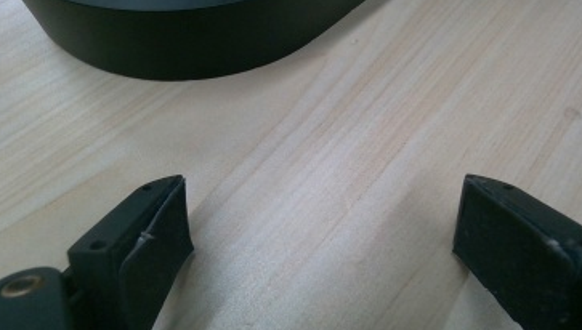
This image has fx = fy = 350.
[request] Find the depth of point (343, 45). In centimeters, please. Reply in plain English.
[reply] Around 14.8 centimeters.
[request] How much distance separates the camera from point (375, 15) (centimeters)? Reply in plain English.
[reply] It's 15.7 centimeters away.
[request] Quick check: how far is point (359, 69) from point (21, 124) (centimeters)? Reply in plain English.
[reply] Straight line: 12.9 centimeters.
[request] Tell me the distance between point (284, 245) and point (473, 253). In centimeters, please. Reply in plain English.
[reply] Straight line: 5.1 centimeters.
